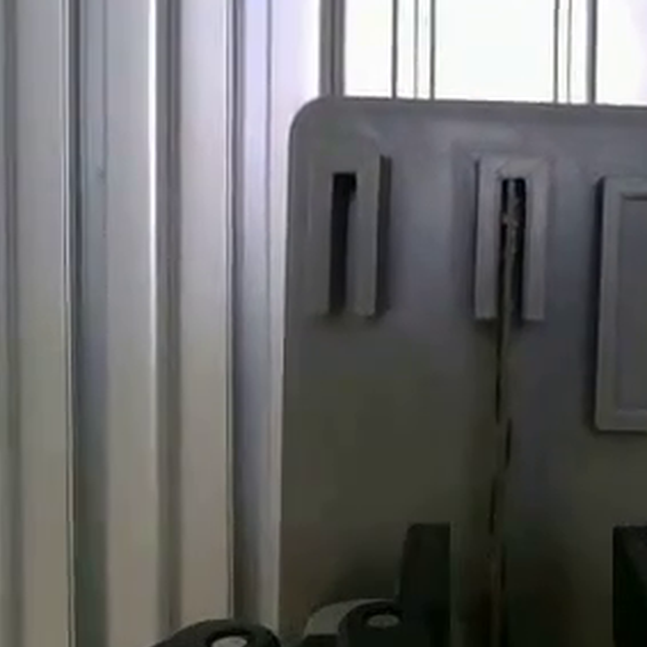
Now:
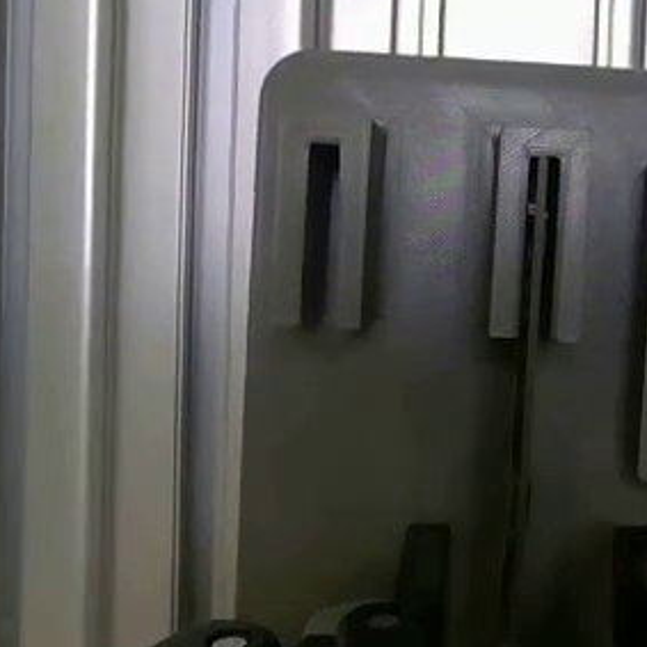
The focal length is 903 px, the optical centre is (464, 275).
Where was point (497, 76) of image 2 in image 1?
[476, 113]
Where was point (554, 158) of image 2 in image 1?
[520, 180]
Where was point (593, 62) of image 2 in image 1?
[553, 97]
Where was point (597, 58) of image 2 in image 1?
[557, 94]
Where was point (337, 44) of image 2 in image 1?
[348, 89]
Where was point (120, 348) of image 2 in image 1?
[181, 337]
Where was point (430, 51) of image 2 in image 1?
[423, 92]
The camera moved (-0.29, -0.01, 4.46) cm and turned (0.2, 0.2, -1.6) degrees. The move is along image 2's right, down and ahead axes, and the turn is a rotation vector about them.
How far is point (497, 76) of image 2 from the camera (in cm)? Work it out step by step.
Same point in image 1: (476, 113)
Lens distortion: small
With the camera's turn undone = (476, 113) rotated by (-0.2, -0.2, 1.6) degrees = (477, 117)
Shift in y = 117 - 76 = 41 px
Pixels from centre = 117 - 275 = -158 px
Depth = (focal length * move down - pixels from centre * move ahead) / shift = (903 * (-0.01) - (-158) * 4.46) / 41 = (-9.03 - (-704.68)) / 41 = 695.65 / 41 = 17.0 cm
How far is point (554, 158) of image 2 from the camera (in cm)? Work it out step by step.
Same point in image 1: (520, 180)
Lens distortion: small
With the camera's turn undone = (520, 180) rotated by (-0.2, -0.2, 1.6) degrees = (519, 185)
Shift in x = 519 - 554 = -35 px
Pixels from centre = 519 - 464 = 55 px
Depth = (focal length * move right - pixels from centre * move ahead) / shift = (903 * (-0.29) - 55 * 4.46) / (-35) = (-261.87 - 245.3) / (-35) = -507.17 / (-35) = 14.5 cm
